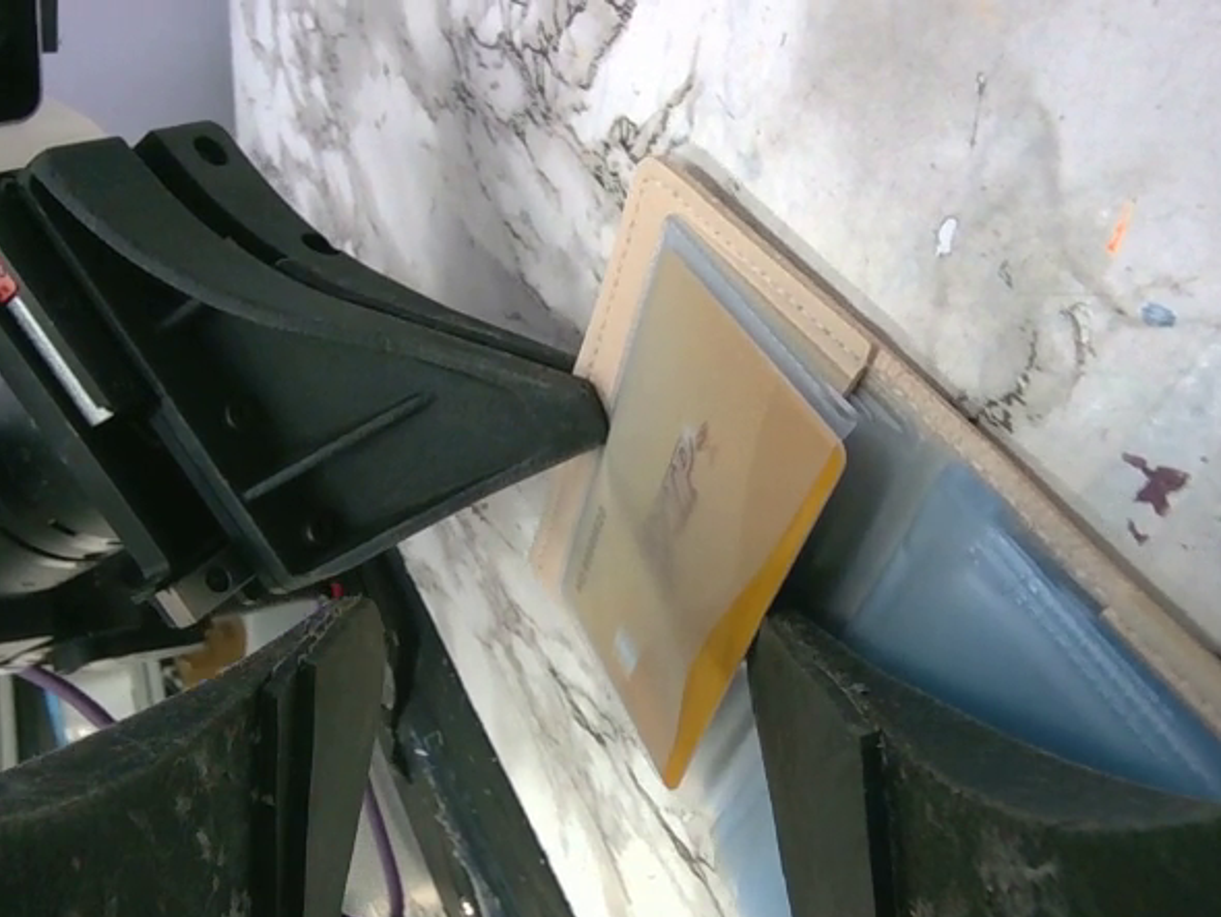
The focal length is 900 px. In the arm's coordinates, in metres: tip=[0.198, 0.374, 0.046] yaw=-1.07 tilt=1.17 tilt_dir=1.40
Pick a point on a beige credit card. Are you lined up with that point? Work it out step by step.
Beige credit card: at (719, 470)
Going straight down, the gripper lands at: (682, 590)
Error right in the picture ≈ 0.009 m
Error up in the picture ≈ 0.023 m
Picture right, in the arm's axes = (cos(yaw), sin(yaw)) = (cos(-1.07), sin(-1.07)) = (0.480, -0.877)
Picture up, in the arm's axes = (-sin(yaw), cos(yaw)) = (0.877, 0.480)
Move = error right × picture right + error up × picture up = 0.009 × (0.480, -0.877) + 0.023 × (0.877, 0.480) = (0.024, 0.003) m
New position = tip + move = (0.198, 0.374) + (0.024, 0.003) = (0.222, 0.377) m
Distance to move = √(0.024² + 0.003²) = 0.024 m
Lined up (within 0.02 m)? 0.024 ≥ 0.02, so no
